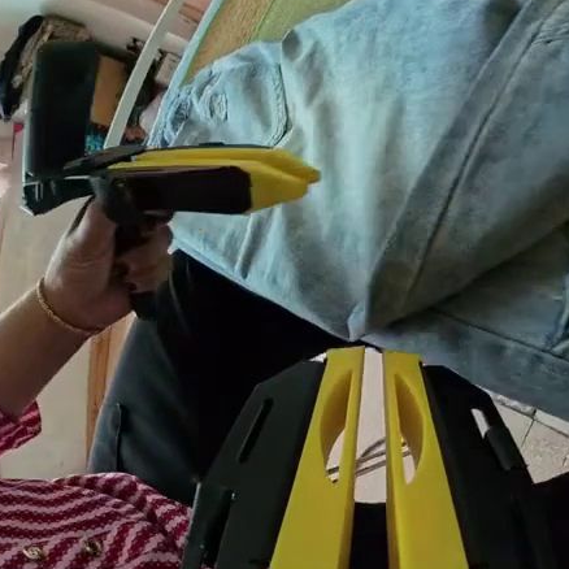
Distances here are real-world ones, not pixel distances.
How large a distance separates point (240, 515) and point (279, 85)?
43.7 cm

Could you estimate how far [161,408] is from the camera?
412 millimetres

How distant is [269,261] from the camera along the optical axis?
333 mm

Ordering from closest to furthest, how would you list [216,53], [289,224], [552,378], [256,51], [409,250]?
[552,378]
[409,250]
[289,224]
[256,51]
[216,53]

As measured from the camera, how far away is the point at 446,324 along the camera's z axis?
0.216 m

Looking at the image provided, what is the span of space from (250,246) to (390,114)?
0.560 feet

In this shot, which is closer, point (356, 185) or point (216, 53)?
point (356, 185)

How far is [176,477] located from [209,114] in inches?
18.30

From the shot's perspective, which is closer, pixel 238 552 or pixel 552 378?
pixel 238 552

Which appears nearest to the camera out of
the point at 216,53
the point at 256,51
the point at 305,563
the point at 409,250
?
the point at 305,563

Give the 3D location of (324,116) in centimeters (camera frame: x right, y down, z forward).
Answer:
(3.1, -15.8, 33.2)

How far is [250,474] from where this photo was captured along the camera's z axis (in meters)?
0.073

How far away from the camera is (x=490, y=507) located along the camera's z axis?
0.056 meters

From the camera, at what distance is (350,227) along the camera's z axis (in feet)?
0.927

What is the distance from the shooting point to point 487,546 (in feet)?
0.158

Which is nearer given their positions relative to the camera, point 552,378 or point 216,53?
point 552,378

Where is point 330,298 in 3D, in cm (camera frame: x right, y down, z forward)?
(3.6, 1.0, 28.4)

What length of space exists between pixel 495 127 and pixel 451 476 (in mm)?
198

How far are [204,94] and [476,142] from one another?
46.9 cm

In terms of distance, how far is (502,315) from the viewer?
19.0 centimetres

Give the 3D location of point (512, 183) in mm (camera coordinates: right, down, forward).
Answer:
(122, -62, 177)

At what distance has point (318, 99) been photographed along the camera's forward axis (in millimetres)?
344

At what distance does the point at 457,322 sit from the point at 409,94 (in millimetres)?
187
